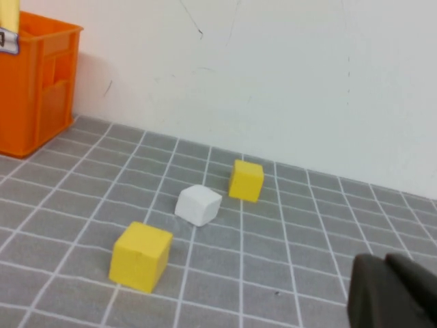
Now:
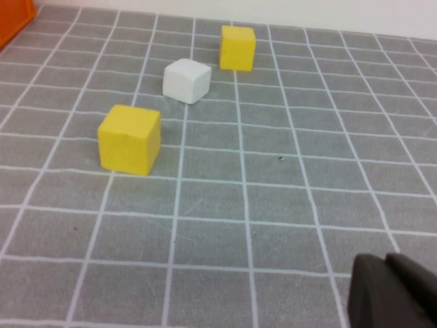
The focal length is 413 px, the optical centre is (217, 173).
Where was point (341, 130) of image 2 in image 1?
[336, 273]
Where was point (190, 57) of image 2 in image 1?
[203, 182]
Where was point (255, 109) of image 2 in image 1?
[257, 240]
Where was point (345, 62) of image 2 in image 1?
[342, 207]
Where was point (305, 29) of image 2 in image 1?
[307, 171]
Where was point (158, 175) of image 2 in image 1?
[161, 294]
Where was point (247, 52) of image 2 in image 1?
[255, 186]
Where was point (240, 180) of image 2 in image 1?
[238, 310]
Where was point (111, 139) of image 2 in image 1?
[125, 255]
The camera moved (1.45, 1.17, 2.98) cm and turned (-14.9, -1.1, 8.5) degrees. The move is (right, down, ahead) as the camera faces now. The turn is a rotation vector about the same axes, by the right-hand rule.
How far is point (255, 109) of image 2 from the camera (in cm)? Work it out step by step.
Same point in image 1: (257, 240)
Lens distortion: small
Corrected for the turn = (257, 240) rotated by (14.9, 1.1, -8.5) degrees = (266, 125)
Shift in y = 125 - 109 = 16 px
Pixels from centre = 125 - 173 = -48 px
Depth = (focal length * move down - pixels from centre * move ahead) / shift = (413 * 1.17 - (-48) * 2.98) / 16 = (483.21 - (-143.04)) / 16 = 626.25 / 16 = 39.1 cm
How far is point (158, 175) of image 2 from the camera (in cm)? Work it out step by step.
Same point in image 1: (161, 294)
Lens distortion: small
Corrected for the turn = (161, 294) rotated by (14.9, 1.1, -8.5) degrees = (181, 190)
Shift in x = 181 - 158 = 23 px
Pixels from centre = 181 - 217 = -36 px
Depth = (focal length * move right - pixels from centre * move ahead) / shift = (413 * 1.45 - (-36) * 2.98) / 23 = (598.85 - (-107.28)) / 23 = 706.13 / 23 = 30.7 cm
